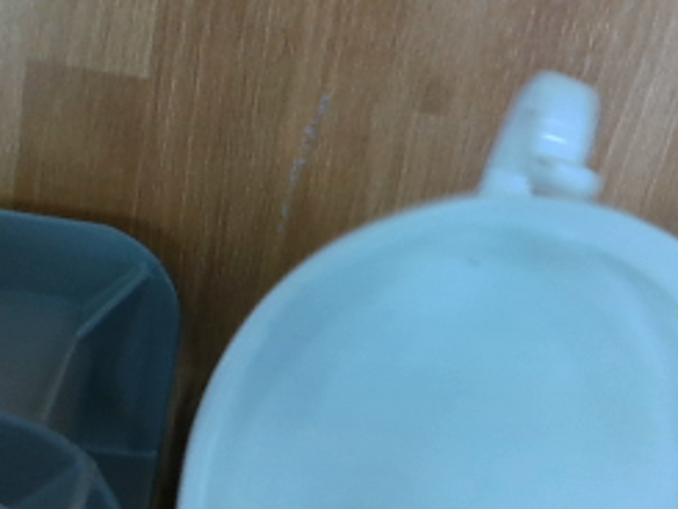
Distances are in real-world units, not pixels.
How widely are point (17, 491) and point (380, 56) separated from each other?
0.132 m

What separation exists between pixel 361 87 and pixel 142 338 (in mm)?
81

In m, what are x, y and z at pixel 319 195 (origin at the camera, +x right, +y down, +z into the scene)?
(-0.005, -0.015, 0.214)

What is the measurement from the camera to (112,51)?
0.198 meters

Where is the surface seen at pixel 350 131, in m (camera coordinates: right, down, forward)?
(0.003, -0.031, 0.209)

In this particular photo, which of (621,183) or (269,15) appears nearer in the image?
(269,15)

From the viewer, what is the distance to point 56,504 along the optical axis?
109 mm

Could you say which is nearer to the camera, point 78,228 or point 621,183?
point 78,228

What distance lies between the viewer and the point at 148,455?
0.214m

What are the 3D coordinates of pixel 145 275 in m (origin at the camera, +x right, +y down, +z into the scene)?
(-0.046, 0.005, 0.202)

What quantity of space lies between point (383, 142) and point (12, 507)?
0.132 metres

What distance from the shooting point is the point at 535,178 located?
21.5 centimetres

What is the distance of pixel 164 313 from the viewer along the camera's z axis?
206 millimetres

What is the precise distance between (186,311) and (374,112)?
70mm

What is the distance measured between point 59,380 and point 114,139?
0.207 feet

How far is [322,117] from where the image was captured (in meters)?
0.208

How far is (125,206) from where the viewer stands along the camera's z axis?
21.0cm

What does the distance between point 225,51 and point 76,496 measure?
4.68 inches

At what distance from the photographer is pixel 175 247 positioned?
21.4cm

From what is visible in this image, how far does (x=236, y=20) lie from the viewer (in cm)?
19.8
